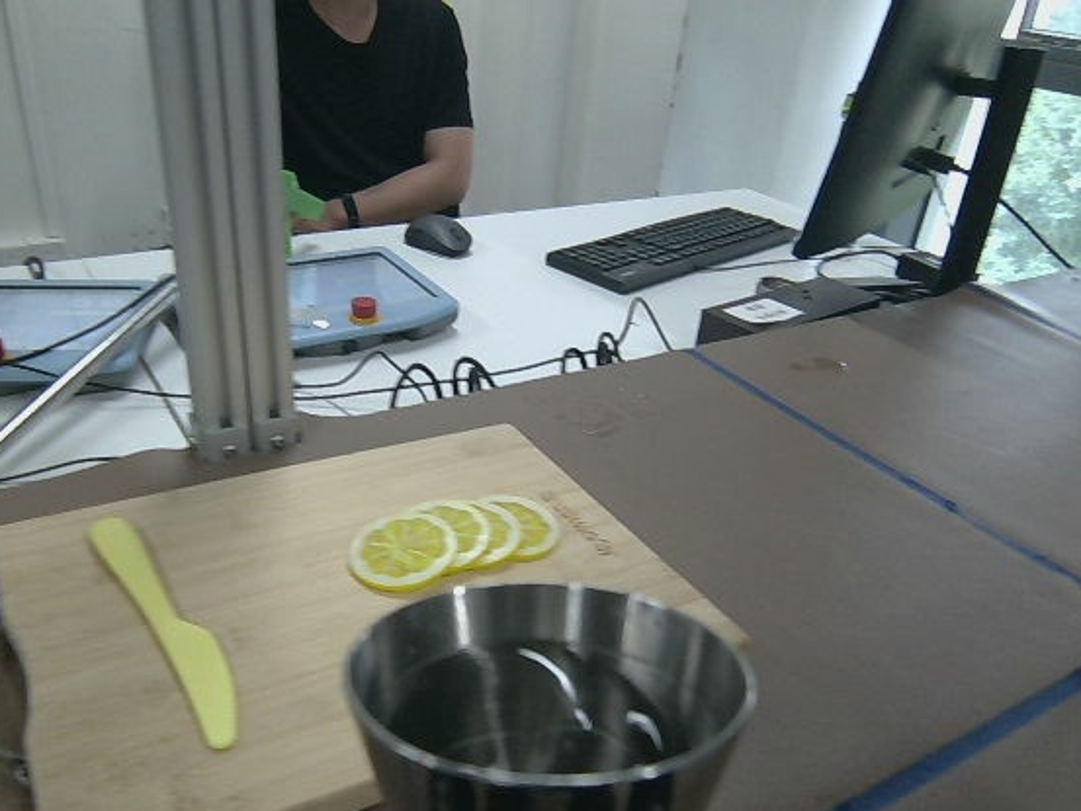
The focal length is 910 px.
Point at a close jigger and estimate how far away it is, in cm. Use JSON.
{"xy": [550, 727], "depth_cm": 12.7}
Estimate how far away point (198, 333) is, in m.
0.54
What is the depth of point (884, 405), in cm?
72.7
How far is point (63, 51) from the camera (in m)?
2.08
